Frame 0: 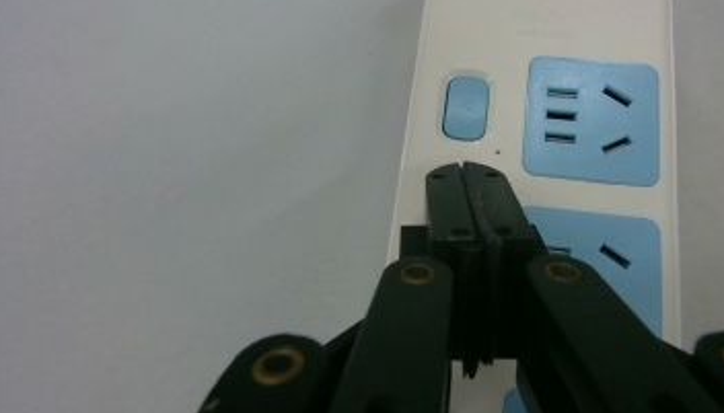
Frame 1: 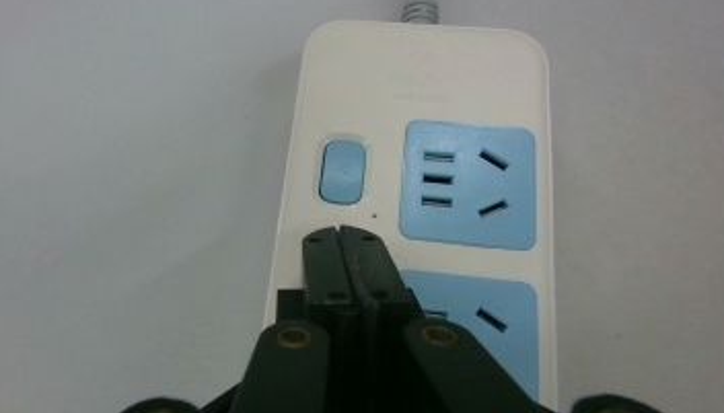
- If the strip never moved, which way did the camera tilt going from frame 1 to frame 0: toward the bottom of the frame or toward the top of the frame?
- toward the bottom of the frame
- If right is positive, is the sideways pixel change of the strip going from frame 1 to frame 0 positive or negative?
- positive
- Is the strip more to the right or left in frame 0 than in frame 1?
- right
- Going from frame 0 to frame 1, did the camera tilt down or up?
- up
